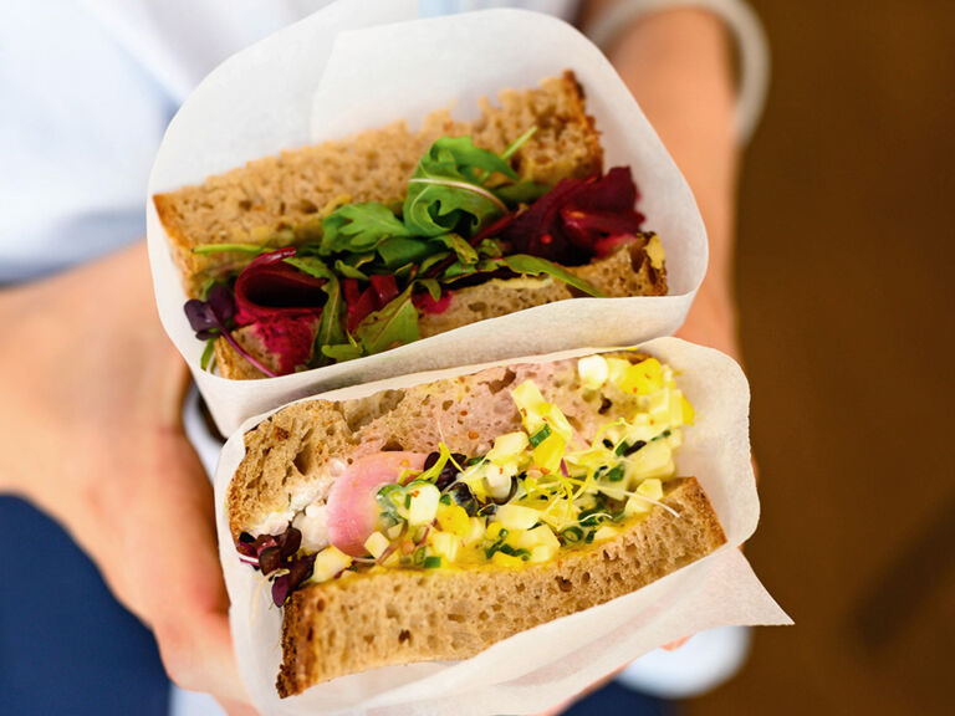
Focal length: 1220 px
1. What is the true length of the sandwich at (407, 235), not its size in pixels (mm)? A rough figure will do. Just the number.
117
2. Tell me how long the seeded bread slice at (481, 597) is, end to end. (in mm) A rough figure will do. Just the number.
107
